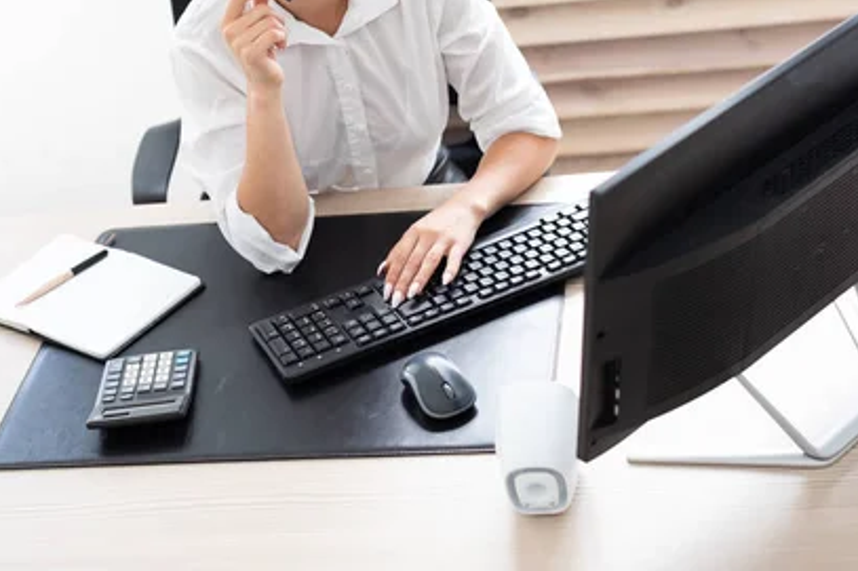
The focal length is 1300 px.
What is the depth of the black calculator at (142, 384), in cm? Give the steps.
Edge pixels: (88, 427), (197, 352)
Actual span ≈ 13.1 cm
Span in pixels = √((197 − 88)² + (427 − 352)²) = 132 px
Depth = focal length × actual span / span in pixels = 1300 × 13.1 / 132 = 129.0 cm
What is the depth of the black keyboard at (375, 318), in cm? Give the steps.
Edge pixels: (265, 357), (587, 238)
Actual span ≈ 35.9 cm
Span in pixels = √((587 − 265)² + (357 − 238)²) = 343 px
Depth = focal length × actual span / span in pixels = 1300 × 35.9 / 343 = 136.1 cm
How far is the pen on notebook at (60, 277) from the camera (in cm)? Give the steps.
Edge pixels: (17, 306), (108, 249)
Actual span ≈ 12.4 cm
Span in pixels = √((108 − 17)² + (306 − 249)²) = 107 px
Depth = focal length × actual span / span in pixels = 1300 × 12.4 / 107 = 150.7 cm
